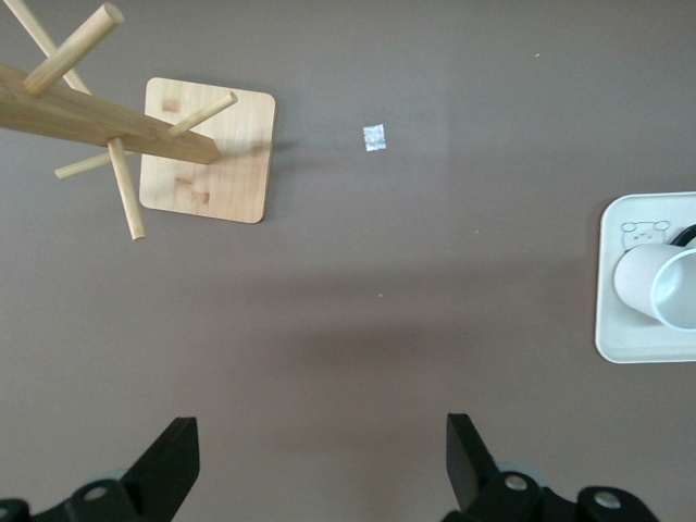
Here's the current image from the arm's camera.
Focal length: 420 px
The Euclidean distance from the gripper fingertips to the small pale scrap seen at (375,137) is 41.9 cm.
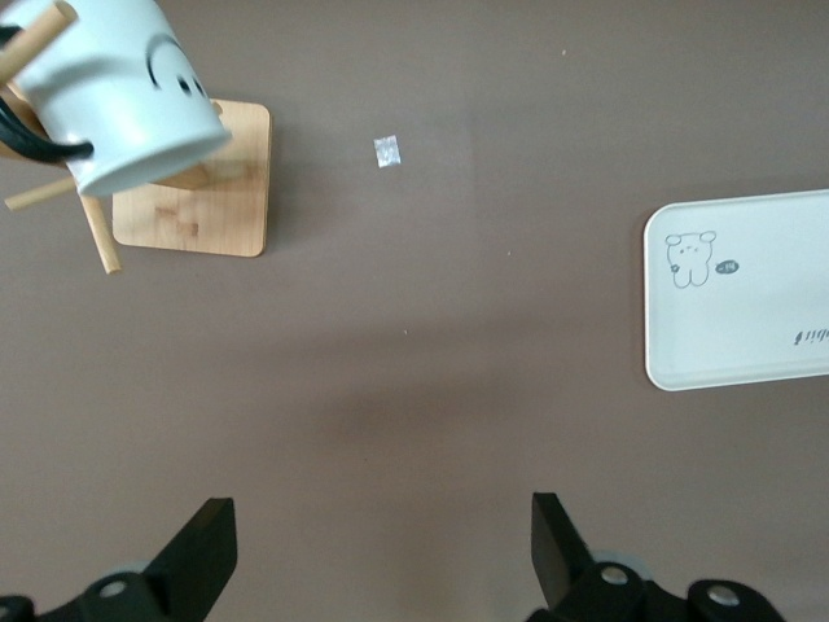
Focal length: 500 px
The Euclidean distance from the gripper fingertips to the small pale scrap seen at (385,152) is 44.7 cm.
